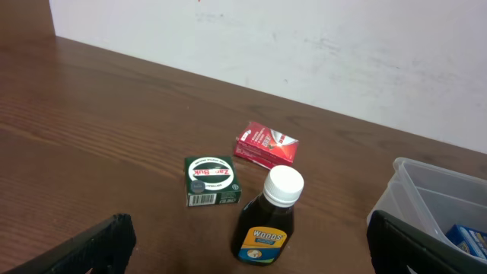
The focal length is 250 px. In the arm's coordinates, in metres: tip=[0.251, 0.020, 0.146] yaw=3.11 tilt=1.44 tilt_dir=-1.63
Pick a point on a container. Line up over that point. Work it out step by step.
Container: pixel (434, 197)
Spot straight below the gripper: below the image
Error right in the image ≈ 0.270 m
Error up in the image ≈ 0.158 m
Image right, in the arm's axes = (cos(yaw), sin(yaw)) = (cos(3.11), sin(3.11)) = (-1.000, 0.032)
Image up, in the arm's axes = (-sin(yaw), cos(yaw)) = (-0.032, -1.000)
Move = error right × image right + error up × image up = 0.270 × (-1.000, 0.032) + 0.158 × (-0.032, -1.000) = (-0.275, -0.149) m
Goal = tip + move = (0.251, 0.020) + (-0.275, -0.149) = (-0.024, -0.129) m
Distance to move = √((-0.275)² + (-0.149)²) = 0.313 m
Lined up before moving (within 0.02 m)? 0.313 ≥ 0.02, so no
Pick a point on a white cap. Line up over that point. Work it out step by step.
White cap: pixel (284, 182)
Spot straight below the gripper: below the image
Error right in the image ≈ 0.044 m
Error up in the image ≈ 0.082 m
Image right, in the arm's axes = (cos(yaw), sin(yaw)) = (cos(3.11), sin(3.11)) = (-1.000, 0.032)
Image up, in the arm's axes = (-sin(yaw), cos(yaw)) = (-0.032, -1.000)
Move = error right × image right + error up × image up = 0.044 × (-1.000, 0.032) + 0.082 × (-0.032, -1.000) = (-0.047, -0.081) m
Goal = tip + move = (0.251, 0.020) + (-0.047, -0.081) = (0.204, -0.061) m
Distance to move = √((-0.047)² + (-0.081)²) = 0.094 m
Lined up before moving (within 0.02 m)? 0.094 ≥ 0.02, so no
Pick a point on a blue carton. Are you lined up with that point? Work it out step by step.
Blue carton: pixel (467, 238)
Spot straight below the gripper: below the image
Error right in the image ≈ 0.315 m
Error up in the image ≈ 0.125 m
Image right, in the arm's axes = (cos(yaw), sin(yaw)) = (cos(3.11), sin(3.11)) = (-1.000, 0.032)
Image up, in the arm's axes = (-sin(yaw), cos(yaw)) = (-0.032, -1.000)
Move = error right × image right + error up × image up = 0.315 × (-1.000, 0.032) + 0.125 × (-0.032, -1.000) = (-0.319, -0.115) m
Goal = tip + move = (0.251, 0.020) + (-0.319, -0.115) = (-0.068, -0.095) m
Distance to move = √((-0.319)² + (-0.115)²) = 0.339 m
Lined up (within 0.02 m)? 0.339 ≥ 0.02, so no
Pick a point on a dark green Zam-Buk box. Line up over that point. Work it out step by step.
Dark green Zam-Buk box: pixel (214, 189)
Spot straight below the gripper: below the image
Error right in the image ≈ -0.004 m
Error up in the image ≈ 0.145 m
Image right, in the arm's axes = (cos(yaw), sin(yaw)) = (cos(3.11), sin(3.11)) = (-1.000, 0.032)
Image up, in the arm's axes = (-sin(yaw), cos(yaw)) = (-0.032, -1.000)
Move = error right × image right + error up × image up = -0.004 × (-1.000, 0.032) + 0.145 × (-0.032, -1.000) = (-0.001, -0.145) m
Goal = tip + move = (0.251, 0.020) + (-0.001, -0.145) = (0.250, -0.125) m
Distance to move = √((-0.001)² + (-0.145)²) = 0.145 m
Lined up before moving (within 0.02 m)? 0.145 ≥ 0.02, so no
